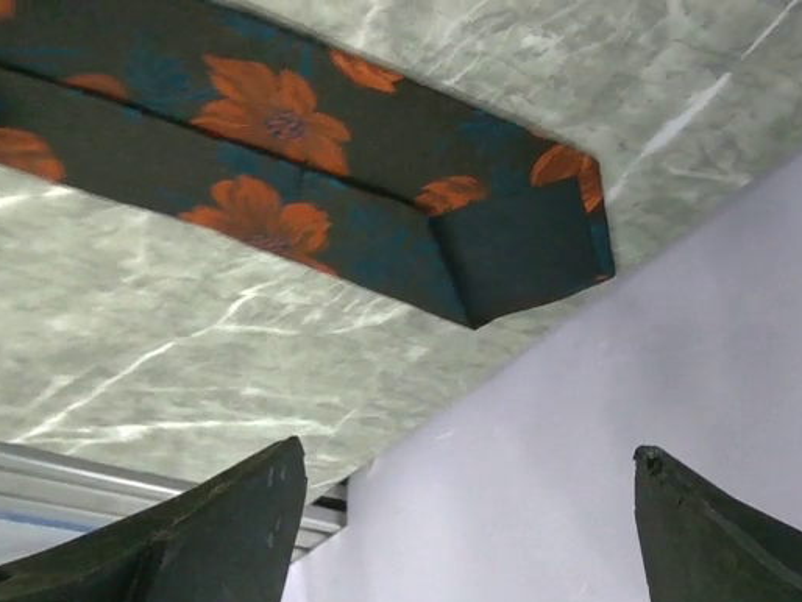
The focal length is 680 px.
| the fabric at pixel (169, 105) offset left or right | 7.9 cm left |
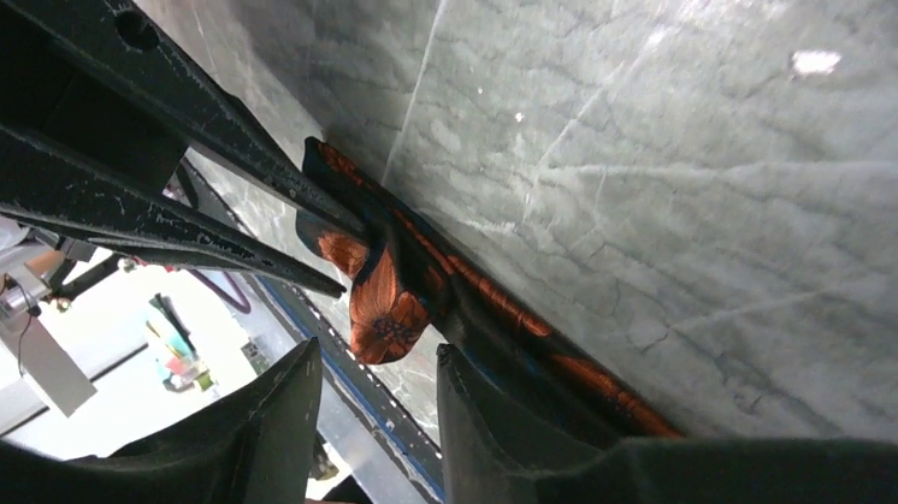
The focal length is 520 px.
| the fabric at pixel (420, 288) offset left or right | 1.2 cm right |
